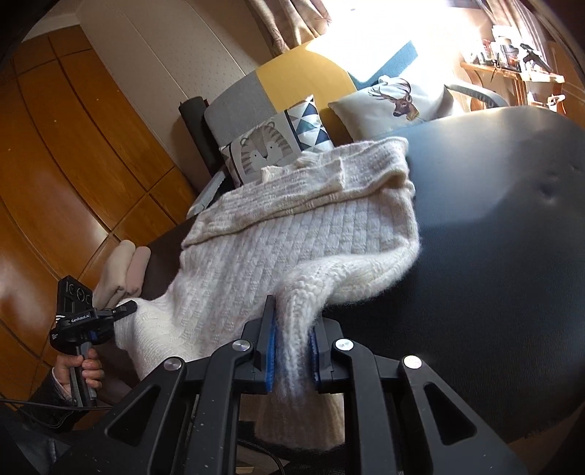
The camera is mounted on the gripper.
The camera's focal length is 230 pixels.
Operator: Say how much deeper the spot at pixel (x=130, y=98) sits than the spot at pixel (x=272, y=211).
Robot: 0.716m
Operator: What's nearer the camera in this picture, the spot at pixel (x=230, y=132) or the spot at pixel (x=240, y=244)?
Robot: the spot at pixel (x=240, y=244)
Operator: the camera and the spot at pixel (x=265, y=269) more than 0.1m apart? Answer yes or no.
Robot: yes
Operator: The spot at pixel (x=134, y=207) is how far from the camera?
Robot: 1.071m
Operator: If you stretched a string from the spot at pixel (x=272, y=211) straight to the spot at pixel (x=130, y=98), how long would it be?
Robot: 1.659m
Operator: Would you say the spot at pixel (x=385, y=222) sits under 0.12m away from the camera? Answer yes or no.
Robot: no
Operator: How far does the spot at pixel (x=134, y=207) sit from the spot at pixel (x=240, y=244)?
Robot: 1.109m
